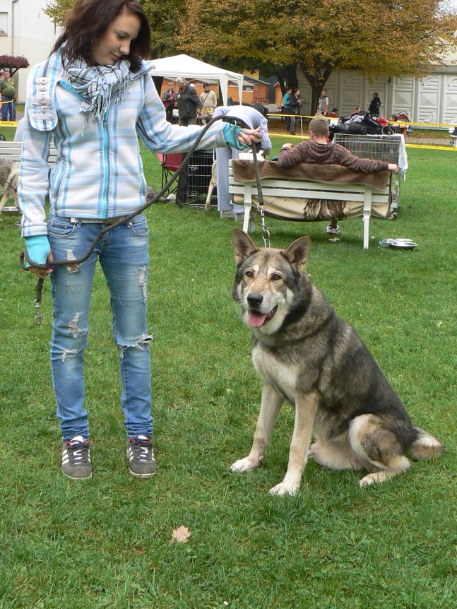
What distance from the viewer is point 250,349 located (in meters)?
5.54

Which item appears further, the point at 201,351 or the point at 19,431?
the point at 201,351

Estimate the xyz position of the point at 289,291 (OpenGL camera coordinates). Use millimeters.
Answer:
(281, 62, -3511)

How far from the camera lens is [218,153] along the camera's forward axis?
10952 millimetres

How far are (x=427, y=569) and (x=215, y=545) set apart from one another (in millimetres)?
860

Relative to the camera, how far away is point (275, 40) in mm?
30905

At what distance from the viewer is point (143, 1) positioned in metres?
32.9

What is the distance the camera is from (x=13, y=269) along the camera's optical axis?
7553mm

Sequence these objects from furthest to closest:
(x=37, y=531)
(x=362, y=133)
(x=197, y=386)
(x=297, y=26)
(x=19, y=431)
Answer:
(x=297, y=26) → (x=362, y=133) → (x=197, y=386) → (x=19, y=431) → (x=37, y=531)

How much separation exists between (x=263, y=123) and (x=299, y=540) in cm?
284

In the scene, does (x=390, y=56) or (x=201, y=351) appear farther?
(x=390, y=56)

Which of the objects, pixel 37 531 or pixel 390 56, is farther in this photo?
pixel 390 56

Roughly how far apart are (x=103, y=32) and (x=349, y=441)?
2.26m

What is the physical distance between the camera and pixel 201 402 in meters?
4.71

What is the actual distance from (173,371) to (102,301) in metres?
1.78

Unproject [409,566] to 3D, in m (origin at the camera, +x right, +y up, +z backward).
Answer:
(0.72, -1.05, -3.14)

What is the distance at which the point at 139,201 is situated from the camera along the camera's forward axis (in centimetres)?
350

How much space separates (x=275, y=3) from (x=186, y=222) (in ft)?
73.0

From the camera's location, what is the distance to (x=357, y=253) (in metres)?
8.88

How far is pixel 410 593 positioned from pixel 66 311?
1.87 m

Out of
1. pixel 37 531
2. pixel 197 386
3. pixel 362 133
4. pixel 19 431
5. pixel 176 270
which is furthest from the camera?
pixel 362 133

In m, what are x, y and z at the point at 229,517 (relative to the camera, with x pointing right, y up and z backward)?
(0.01, -0.95, -3.49)

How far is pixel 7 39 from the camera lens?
4736 cm
